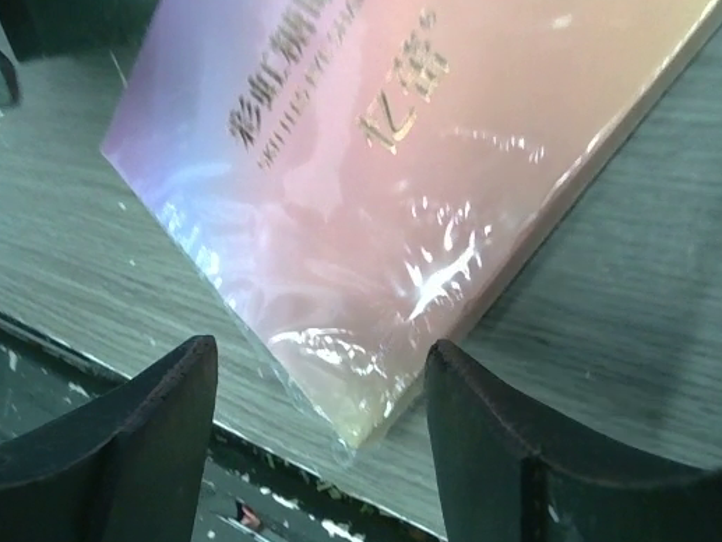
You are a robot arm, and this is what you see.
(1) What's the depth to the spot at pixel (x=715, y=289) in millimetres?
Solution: Approx. 128mm
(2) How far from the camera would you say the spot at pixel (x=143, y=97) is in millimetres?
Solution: Approx. 209mm
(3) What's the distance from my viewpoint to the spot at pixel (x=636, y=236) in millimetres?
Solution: Approx. 136mm
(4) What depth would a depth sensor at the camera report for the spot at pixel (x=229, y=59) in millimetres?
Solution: Approx. 185mm
